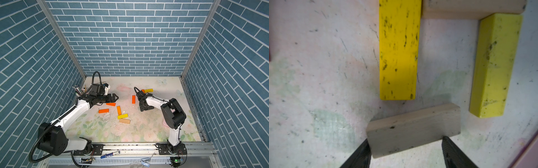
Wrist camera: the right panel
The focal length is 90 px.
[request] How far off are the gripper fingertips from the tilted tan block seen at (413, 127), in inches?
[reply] 0.8 in
